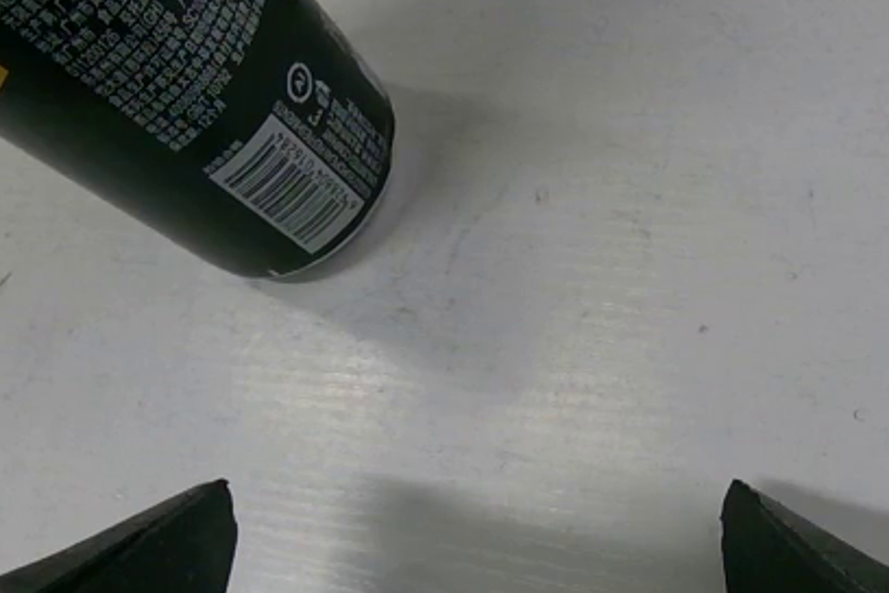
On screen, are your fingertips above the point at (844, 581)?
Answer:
Yes.
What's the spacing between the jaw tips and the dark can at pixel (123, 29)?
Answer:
9.3 cm.
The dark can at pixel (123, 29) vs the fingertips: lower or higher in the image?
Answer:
Higher.
